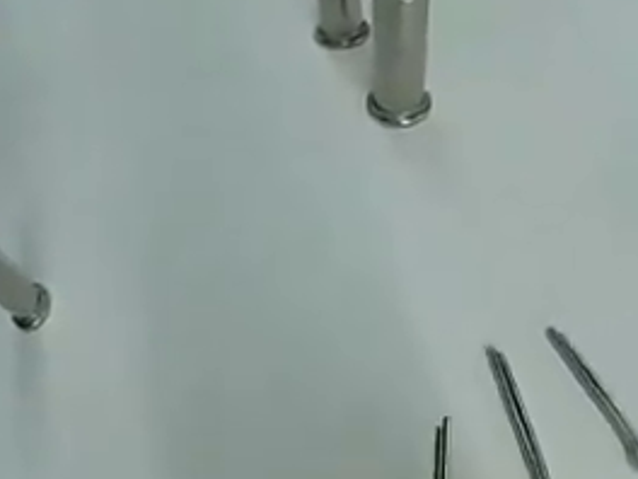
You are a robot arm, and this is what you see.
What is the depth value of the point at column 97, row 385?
The camera sees the point at column 97, row 385 at a depth of 0.153 m.
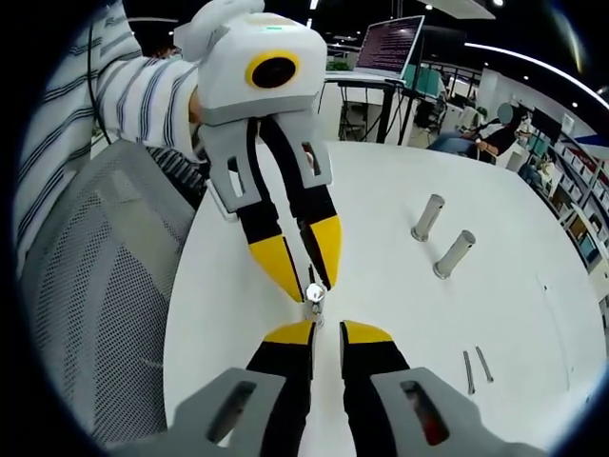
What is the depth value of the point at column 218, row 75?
The camera sees the point at column 218, row 75 at a depth of 0.067 m.
